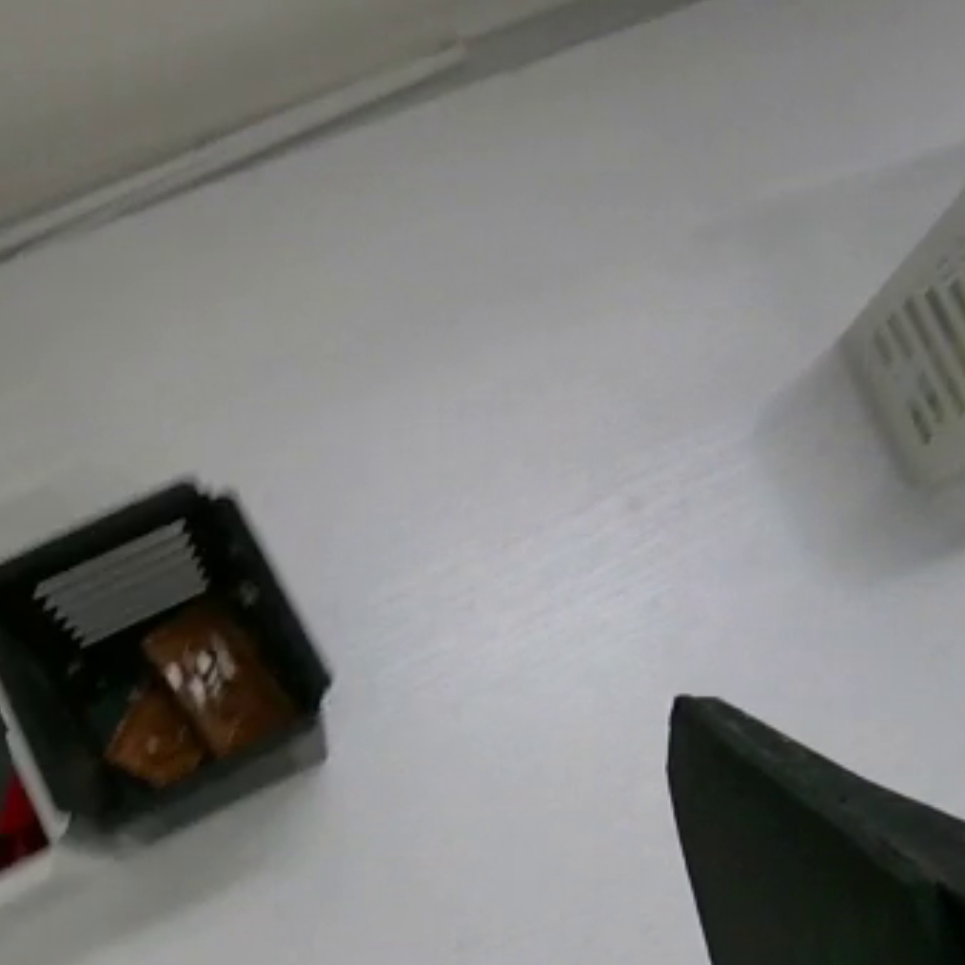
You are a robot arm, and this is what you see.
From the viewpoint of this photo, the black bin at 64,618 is 14.5 inches away.
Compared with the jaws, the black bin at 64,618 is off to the left.
